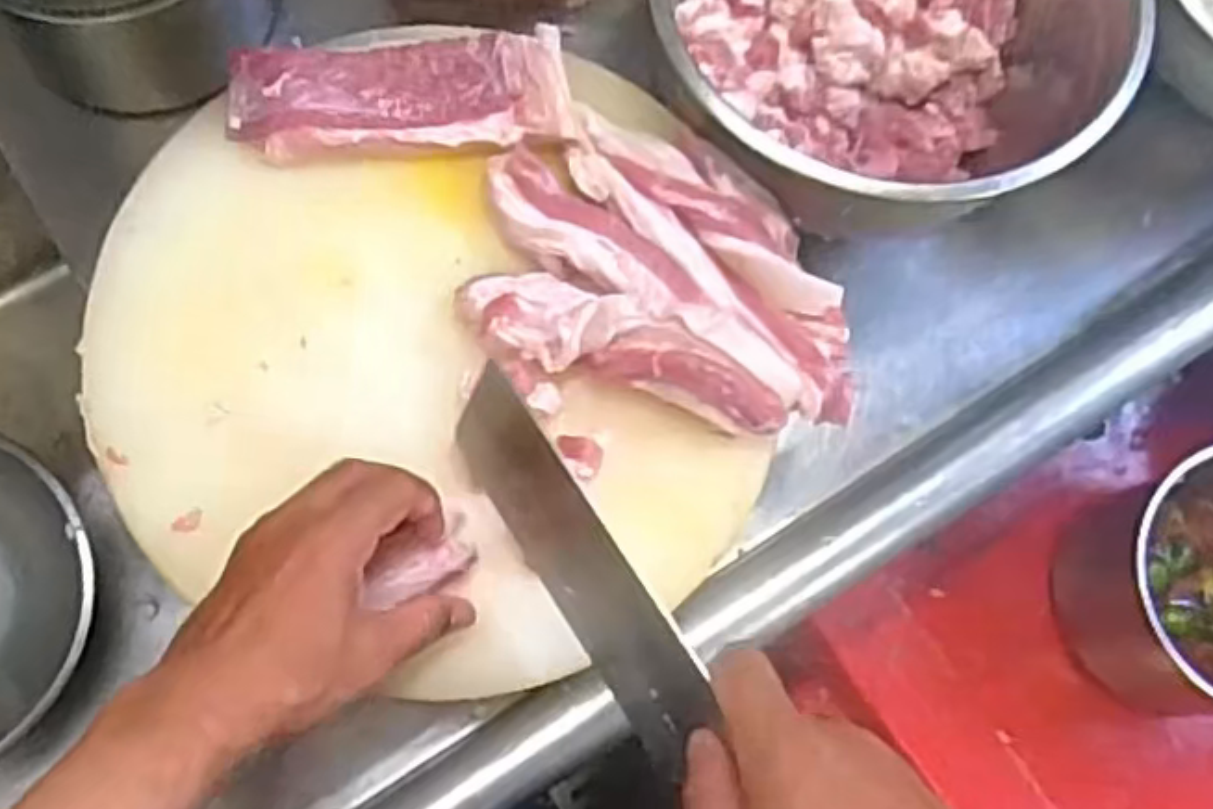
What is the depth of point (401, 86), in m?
0.56
